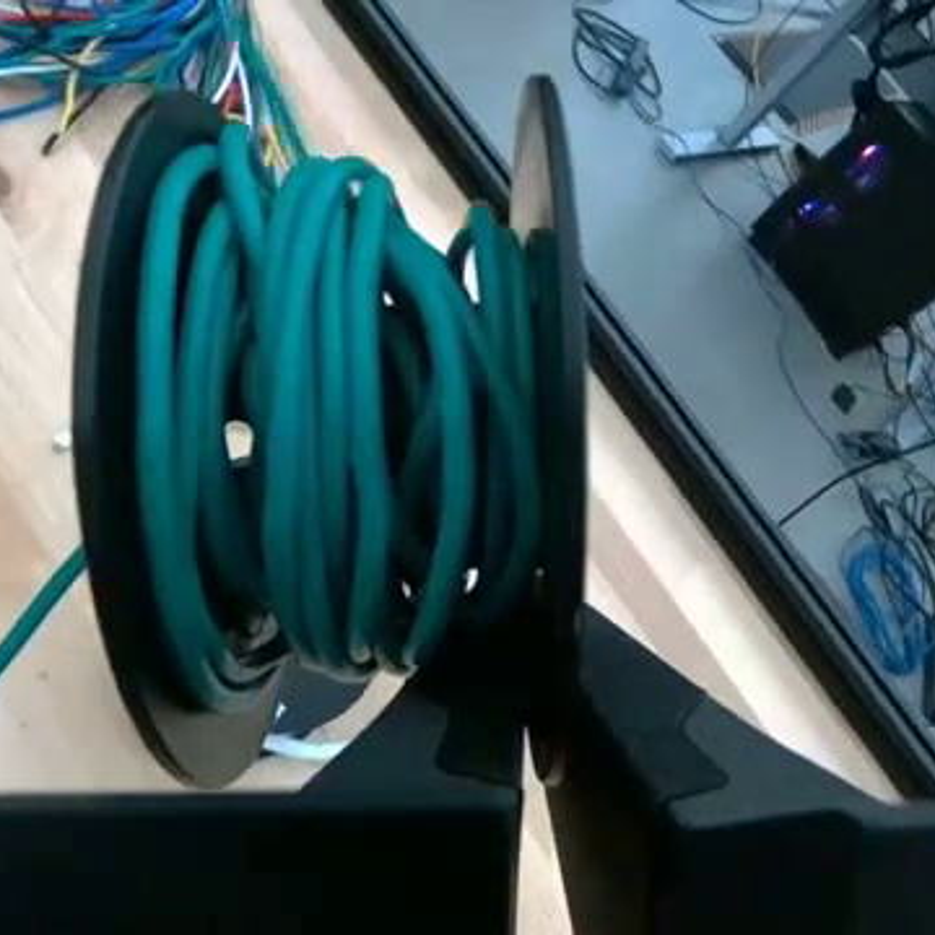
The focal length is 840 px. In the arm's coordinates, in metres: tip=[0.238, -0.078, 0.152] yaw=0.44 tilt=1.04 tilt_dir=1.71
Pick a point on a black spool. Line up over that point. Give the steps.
Black spool: at (201, 741)
Spot straight below the gripper: (218, 846)
Error right in the image: about -0.035 m
Error up in the image: about -0.016 m (measured in the arm's xy plane; from this camera angle, the point appears above the landing spot)
Image right, in the arm's axes = (cos(yaw), sin(yaw)) = (cos(0.44), sin(0.44)) = (0.905, 0.426)
Image up, in the arm's axes = (-sin(yaw), cos(yaw)) = (-0.426, 0.905)
Move = error right * image right + error up * image up = -0.035 * (0.905, 0.426) + (-0.016) * (-0.426, 0.905) = (-0.025, -0.029) m
Target = tip + move = (0.238, -0.078) + (-0.025, -0.029) = (0.213, -0.107) m
Distance to move = sqrt((-0.025)^2 + (-0.029)^2) = 0.038 m
Lined up already (within 0.02 m)? 0.038 >= 0.02, so no
